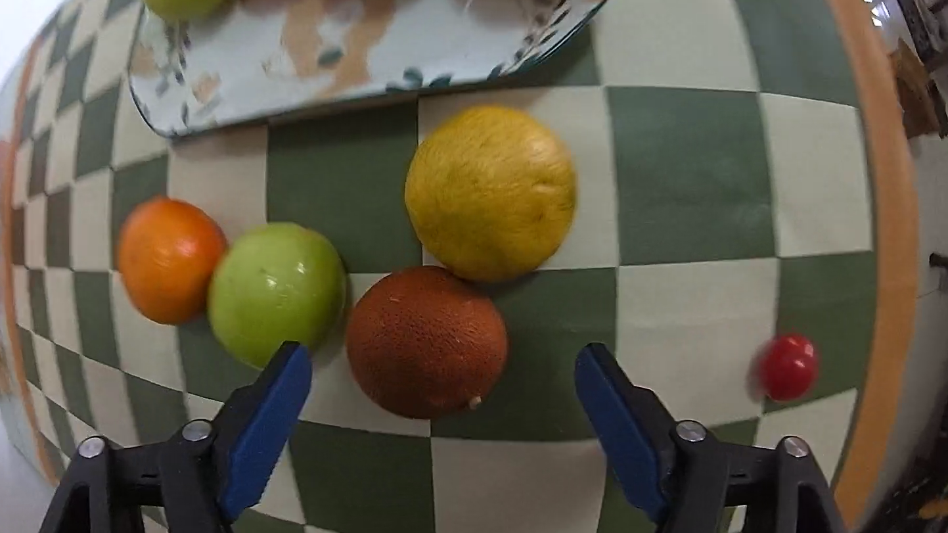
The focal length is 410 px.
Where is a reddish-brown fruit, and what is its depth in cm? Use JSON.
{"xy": [424, 337], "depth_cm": 12.1}
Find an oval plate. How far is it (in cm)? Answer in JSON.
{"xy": [326, 43], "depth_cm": 17.4}
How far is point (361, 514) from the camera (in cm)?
17.6
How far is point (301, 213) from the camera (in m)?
0.183
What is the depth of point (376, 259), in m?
0.175
